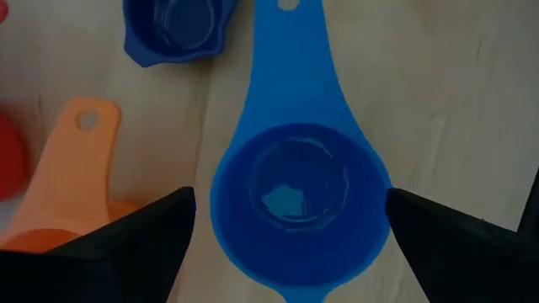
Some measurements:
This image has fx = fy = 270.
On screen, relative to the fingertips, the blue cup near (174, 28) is higher.
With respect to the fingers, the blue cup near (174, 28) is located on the left.
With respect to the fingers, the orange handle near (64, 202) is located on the left.
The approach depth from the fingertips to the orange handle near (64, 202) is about 1.0 cm.
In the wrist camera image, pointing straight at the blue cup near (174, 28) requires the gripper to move up.
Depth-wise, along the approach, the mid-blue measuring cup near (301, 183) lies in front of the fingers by 4.9 cm.
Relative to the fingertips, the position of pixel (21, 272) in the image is lower.
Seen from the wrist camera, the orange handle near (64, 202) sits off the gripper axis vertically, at 0.7 cm down.
